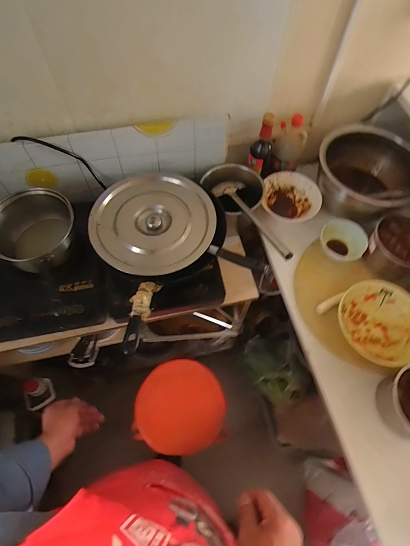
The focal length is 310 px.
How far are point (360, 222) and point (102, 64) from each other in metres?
0.71

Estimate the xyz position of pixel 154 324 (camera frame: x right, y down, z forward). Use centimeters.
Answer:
(-13.4, 13.6, 81.3)

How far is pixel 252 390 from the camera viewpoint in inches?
45.28

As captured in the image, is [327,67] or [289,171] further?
[289,171]

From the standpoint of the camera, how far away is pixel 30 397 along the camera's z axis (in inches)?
37.74

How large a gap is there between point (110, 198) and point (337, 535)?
3.827 feet

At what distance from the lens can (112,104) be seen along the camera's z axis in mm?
713

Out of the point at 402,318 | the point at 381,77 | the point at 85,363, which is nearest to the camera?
the point at 402,318

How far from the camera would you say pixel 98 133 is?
69.7 centimetres

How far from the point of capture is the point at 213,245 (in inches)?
27.47

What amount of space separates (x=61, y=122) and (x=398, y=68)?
0.86 metres

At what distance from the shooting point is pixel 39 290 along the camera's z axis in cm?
68.9

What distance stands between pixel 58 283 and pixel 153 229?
0.810 ft

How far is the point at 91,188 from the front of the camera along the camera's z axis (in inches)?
30.88

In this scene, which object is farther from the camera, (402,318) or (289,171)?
(289,171)

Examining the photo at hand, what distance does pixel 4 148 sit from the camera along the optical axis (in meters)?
0.64

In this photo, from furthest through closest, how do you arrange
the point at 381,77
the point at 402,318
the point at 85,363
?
the point at 85,363, the point at 381,77, the point at 402,318

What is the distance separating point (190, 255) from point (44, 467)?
18.29 inches

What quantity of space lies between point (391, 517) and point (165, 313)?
653 mm

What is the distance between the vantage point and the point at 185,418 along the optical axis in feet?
2.93

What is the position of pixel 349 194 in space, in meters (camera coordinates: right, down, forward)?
(0.383, -0.209, 0.815)

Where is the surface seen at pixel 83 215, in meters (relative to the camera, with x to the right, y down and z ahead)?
(-0.276, -0.131, 0.699)

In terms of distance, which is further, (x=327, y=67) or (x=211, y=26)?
(x=327, y=67)
